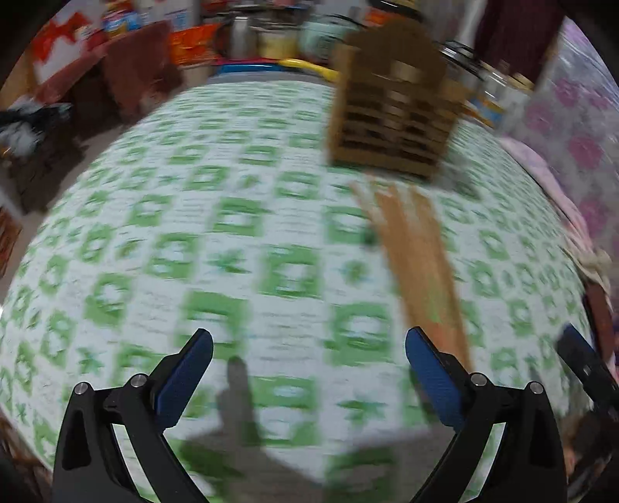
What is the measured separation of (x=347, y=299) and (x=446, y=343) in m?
0.08

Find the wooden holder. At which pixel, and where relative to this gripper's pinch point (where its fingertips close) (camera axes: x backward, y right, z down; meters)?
(391, 112), offset (-0.064, 0.081, -0.187)

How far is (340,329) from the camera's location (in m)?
0.15

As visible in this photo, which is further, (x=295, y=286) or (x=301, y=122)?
(x=301, y=122)

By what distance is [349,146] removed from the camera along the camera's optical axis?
0.755 ft

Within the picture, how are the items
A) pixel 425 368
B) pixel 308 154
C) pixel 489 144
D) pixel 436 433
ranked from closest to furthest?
pixel 425 368 → pixel 436 433 → pixel 308 154 → pixel 489 144

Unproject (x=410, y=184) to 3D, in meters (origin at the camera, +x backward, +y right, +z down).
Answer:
(-0.250, 0.116, -0.092)

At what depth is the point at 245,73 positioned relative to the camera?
21.16 inches

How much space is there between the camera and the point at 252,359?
127mm

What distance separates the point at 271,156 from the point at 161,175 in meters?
0.12

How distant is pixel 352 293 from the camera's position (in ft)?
0.53

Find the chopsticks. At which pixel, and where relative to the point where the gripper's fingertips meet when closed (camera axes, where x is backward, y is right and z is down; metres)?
(418, 263), offset (-0.053, 0.089, -0.035)

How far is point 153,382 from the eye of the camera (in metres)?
0.06

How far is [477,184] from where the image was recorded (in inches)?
11.44

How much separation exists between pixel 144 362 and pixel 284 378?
0.09 metres

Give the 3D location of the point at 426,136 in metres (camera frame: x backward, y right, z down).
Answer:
(-0.215, 0.128, -0.141)

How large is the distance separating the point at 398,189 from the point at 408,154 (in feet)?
0.15

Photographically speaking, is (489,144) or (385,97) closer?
(385,97)

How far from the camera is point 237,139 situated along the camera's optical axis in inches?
10.19
